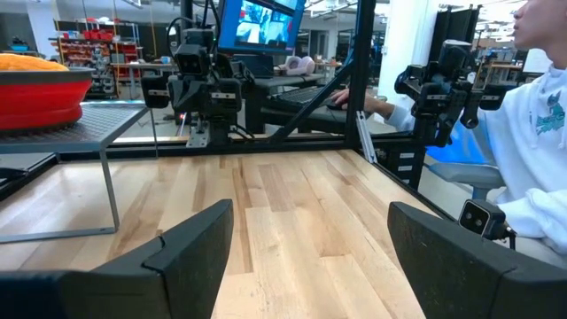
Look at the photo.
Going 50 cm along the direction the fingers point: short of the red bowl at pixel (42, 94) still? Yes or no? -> No
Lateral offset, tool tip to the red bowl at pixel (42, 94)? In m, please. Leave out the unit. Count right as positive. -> -0.318
